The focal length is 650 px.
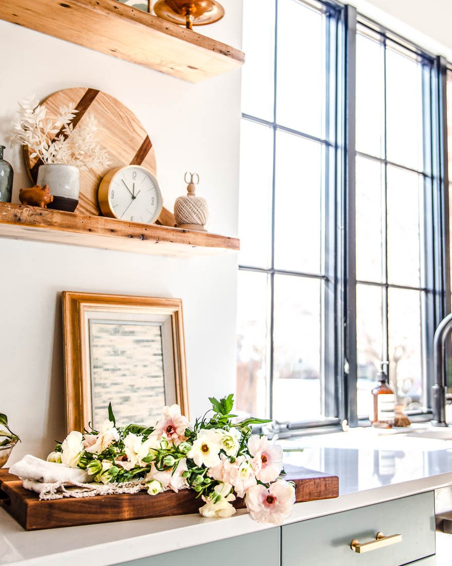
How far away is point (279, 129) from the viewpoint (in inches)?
92.6

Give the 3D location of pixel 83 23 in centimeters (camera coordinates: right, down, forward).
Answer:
(-33, -60, 150)

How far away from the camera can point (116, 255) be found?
1682mm

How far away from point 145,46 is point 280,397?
4.06ft

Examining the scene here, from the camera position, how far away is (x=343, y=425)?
92.7 inches

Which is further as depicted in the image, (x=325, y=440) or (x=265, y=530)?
(x=325, y=440)

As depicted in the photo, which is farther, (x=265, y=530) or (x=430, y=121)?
(x=430, y=121)

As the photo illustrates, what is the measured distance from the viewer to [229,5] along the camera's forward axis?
6.61ft

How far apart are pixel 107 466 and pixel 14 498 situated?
16 cm

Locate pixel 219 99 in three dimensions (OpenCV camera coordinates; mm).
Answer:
(-21, -553, 1945)

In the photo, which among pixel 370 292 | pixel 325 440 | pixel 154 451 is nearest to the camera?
pixel 154 451

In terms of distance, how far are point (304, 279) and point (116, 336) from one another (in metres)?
0.97

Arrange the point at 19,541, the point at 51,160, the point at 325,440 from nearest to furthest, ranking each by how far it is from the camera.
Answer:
the point at 19,541
the point at 51,160
the point at 325,440

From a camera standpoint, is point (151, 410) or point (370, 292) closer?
point (151, 410)

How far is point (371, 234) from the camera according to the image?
2.72m

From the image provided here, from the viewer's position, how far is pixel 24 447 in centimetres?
149

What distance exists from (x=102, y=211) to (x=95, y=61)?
0.41 metres

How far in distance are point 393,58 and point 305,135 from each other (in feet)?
2.57

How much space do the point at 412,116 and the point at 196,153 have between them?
5.08 feet

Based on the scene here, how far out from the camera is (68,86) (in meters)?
1.62

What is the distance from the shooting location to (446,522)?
152 cm

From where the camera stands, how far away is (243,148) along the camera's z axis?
2239mm

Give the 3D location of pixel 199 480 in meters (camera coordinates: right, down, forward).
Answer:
(-0.04, 0.33, 1.11)
